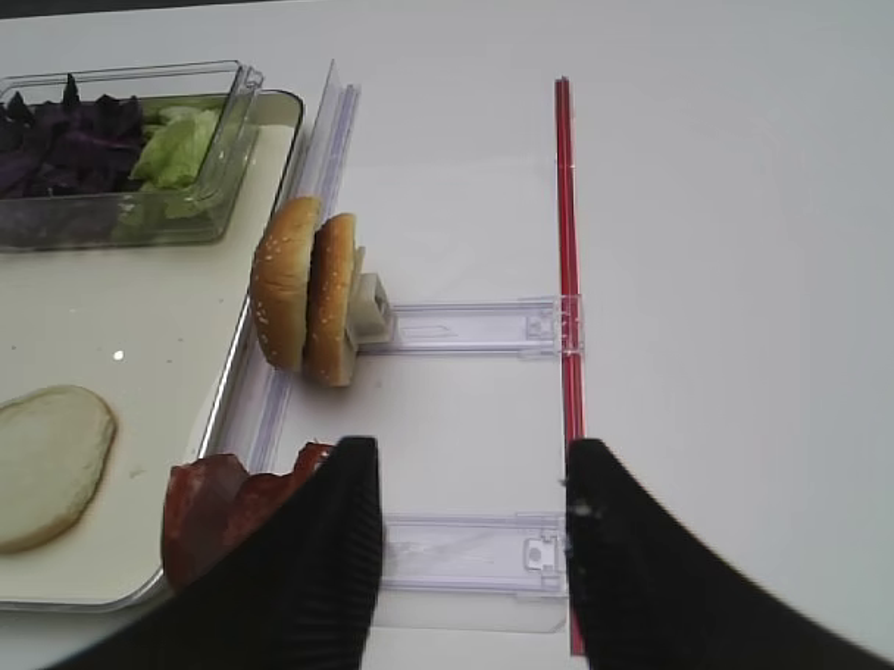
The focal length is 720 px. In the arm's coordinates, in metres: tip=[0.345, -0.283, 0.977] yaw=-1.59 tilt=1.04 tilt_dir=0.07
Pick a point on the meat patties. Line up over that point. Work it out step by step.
Meat patties: pixel (222, 500)
Going straight down, the gripper lands: below the picture
Offset right in the picture ~ -0.129 m
Offset up in the picture ~ 0.063 m
Picture right, in the arm's axes = (cos(yaw), sin(yaw)) = (cos(-1.59), sin(-1.59)) = (-0.019, -1.000)
Picture up, in the arm's axes = (-sin(yaw), cos(yaw)) = (1.000, -0.019)
Move = offset right * picture right + offset up * picture up = -0.129 * (-0.019, -1.000) + 0.063 * (1.000, -0.019) = (0.065, 0.128) m
New position = tip + move = (0.345, -0.283) + (0.065, 0.128) = (0.410, -0.155) m
Distance to move = sqrt(0.065**2 + 0.128**2) = 0.144 m
Lined up before moving (within 0.02 m)? 0.144 >= 0.02, so no
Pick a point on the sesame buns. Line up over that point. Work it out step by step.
Sesame buns: pixel (308, 299)
Going straight down, the gripper lands: below the picture
Offset right in the picture ~ -0.101 m
Offset up in the picture ~ 0.155 m
Picture right, in the arm's axes = (cos(yaw), sin(yaw)) = (cos(-1.59), sin(-1.59)) = (-0.019, -1.000)
Picture up, in the arm's axes = (-sin(yaw), cos(yaw)) = (1.000, -0.019)
Move = offset right * picture right + offset up * picture up = -0.101 * (-0.019, -1.000) + 0.155 * (1.000, -0.019) = (0.157, 0.098) m
New position = tip + move = (0.345, -0.283) + (0.157, 0.098) = (0.502, -0.185) m
Distance to move = sqrt(0.157**2 + 0.098**2) = 0.185 m
Lined up before moving (within 0.02 m)? 0.185 >= 0.02, so no
